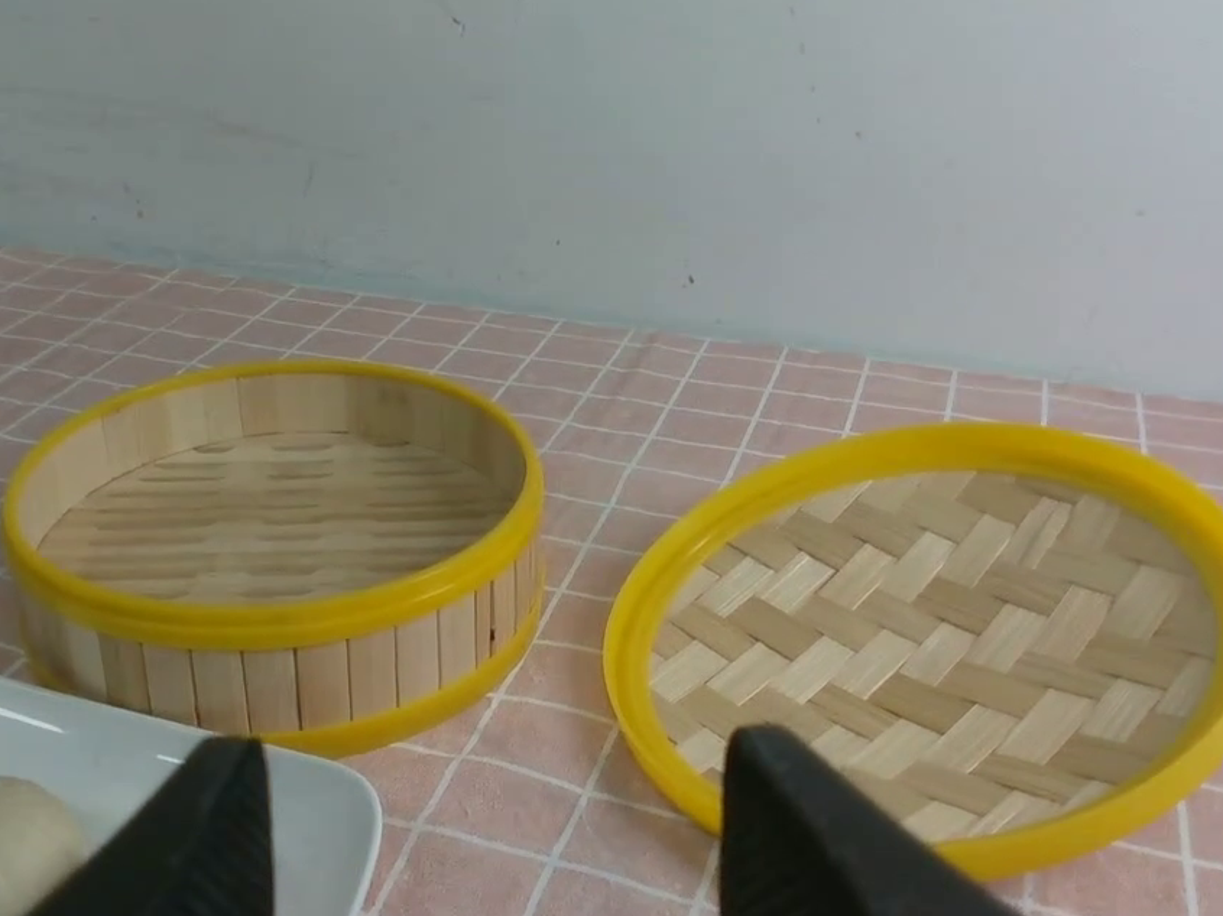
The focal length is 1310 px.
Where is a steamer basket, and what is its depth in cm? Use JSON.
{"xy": [273, 517], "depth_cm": 59.7}
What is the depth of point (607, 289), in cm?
85.2
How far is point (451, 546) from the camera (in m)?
0.567
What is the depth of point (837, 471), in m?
0.559
